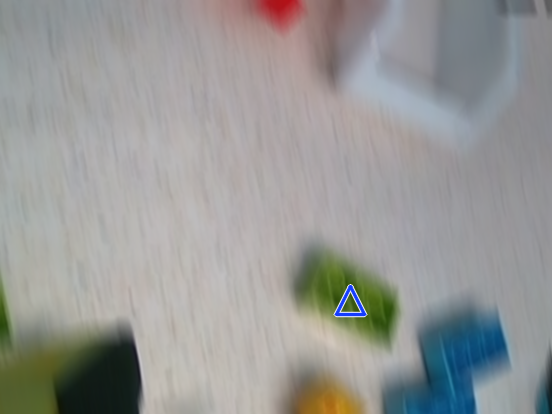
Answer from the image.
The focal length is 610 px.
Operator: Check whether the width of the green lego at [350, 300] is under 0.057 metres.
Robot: Yes
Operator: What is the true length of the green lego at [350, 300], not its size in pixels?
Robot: Probably 0.069 metres.
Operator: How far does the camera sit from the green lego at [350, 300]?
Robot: It's about 0.391 metres away.
